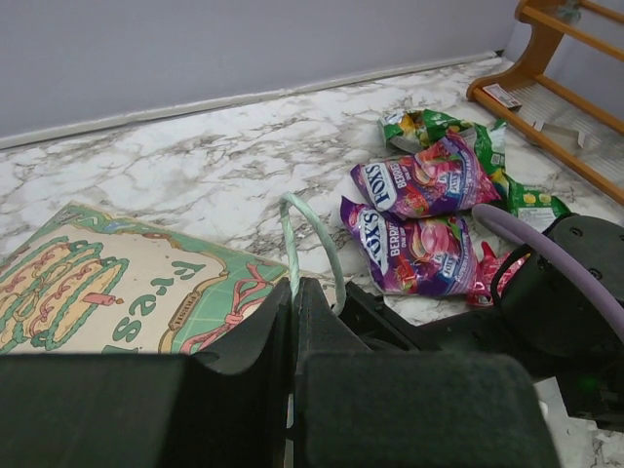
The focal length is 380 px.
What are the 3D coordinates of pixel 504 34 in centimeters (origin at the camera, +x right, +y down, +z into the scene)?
(42.7, -46.3, 85.4)

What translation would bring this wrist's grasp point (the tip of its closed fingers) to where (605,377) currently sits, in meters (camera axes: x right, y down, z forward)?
(0.181, 0.064, 0.077)

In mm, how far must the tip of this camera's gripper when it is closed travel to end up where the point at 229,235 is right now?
331

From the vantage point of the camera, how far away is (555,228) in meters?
0.198

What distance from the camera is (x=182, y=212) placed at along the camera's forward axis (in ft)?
1.587

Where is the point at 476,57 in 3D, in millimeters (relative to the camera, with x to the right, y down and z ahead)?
(358, -406, 844)

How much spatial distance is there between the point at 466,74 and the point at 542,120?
0.630 ft

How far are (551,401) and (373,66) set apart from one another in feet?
2.139

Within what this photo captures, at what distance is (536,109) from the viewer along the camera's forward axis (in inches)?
27.36

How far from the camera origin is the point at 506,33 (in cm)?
85.5

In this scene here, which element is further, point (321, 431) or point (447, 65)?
point (447, 65)

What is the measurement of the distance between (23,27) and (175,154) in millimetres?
235

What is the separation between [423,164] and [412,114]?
0.102 m

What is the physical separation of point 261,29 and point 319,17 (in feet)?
0.341

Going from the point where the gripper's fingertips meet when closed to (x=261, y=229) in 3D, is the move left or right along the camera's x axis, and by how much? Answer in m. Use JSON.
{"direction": "left", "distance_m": 0.059}

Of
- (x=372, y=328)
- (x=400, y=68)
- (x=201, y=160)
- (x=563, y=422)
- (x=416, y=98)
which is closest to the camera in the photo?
(x=372, y=328)

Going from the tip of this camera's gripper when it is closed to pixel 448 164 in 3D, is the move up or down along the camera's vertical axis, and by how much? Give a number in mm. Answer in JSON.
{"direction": "up", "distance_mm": 110}

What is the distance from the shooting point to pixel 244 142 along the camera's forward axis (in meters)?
0.584

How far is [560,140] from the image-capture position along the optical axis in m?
0.624

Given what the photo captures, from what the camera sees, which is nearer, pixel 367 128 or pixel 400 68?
pixel 367 128

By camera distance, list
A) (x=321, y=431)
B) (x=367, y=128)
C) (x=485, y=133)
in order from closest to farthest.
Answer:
(x=321, y=431)
(x=485, y=133)
(x=367, y=128)

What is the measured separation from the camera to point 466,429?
0.029 metres

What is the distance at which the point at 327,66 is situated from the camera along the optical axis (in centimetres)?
71.8

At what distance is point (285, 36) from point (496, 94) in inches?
15.33

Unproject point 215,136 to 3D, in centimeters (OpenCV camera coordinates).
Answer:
(-15.4, -15.8, 58.9)

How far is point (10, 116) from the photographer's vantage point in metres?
0.549

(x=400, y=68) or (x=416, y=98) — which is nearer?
(x=416, y=98)
